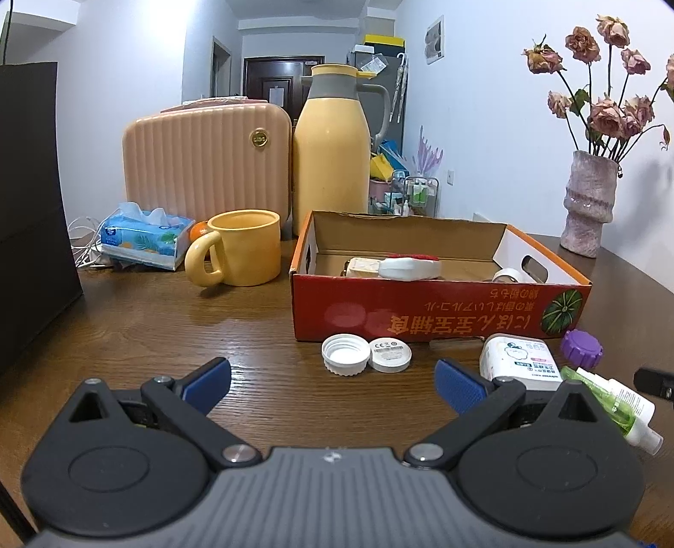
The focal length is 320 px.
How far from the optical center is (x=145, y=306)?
0.334m

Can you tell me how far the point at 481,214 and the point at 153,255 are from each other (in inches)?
60.30

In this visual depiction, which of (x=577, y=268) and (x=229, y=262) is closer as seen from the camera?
(x=229, y=262)

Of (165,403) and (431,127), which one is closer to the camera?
(165,403)

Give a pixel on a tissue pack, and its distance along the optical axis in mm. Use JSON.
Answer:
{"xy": [143, 235], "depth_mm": 394}

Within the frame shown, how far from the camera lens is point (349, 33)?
3.702 metres

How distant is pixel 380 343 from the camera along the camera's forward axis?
28.2 cm

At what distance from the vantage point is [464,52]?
1456 mm

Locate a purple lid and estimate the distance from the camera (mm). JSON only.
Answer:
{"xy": [582, 349], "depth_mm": 257}

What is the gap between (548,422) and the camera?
6.4 centimetres

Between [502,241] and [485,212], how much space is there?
1.144 metres

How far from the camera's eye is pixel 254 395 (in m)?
0.231

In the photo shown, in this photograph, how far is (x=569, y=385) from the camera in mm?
79

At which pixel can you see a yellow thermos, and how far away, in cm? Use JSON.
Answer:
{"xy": [333, 145], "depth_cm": 49.3}

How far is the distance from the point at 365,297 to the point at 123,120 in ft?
9.863

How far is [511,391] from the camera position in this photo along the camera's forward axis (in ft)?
0.277

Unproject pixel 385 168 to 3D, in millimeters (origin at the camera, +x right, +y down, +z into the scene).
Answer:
(411, -896, 2593)

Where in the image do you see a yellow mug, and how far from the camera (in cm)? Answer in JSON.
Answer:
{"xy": [241, 248], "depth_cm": 37.0}

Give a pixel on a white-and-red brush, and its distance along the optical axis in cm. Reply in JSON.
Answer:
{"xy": [410, 268], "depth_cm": 22.6}

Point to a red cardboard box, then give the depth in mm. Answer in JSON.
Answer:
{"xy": [438, 315], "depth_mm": 282}

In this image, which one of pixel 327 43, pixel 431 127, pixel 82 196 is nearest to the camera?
pixel 431 127

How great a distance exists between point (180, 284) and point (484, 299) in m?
0.364

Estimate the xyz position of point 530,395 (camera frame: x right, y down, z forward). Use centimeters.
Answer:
(6.3, 3.9, 8.4)
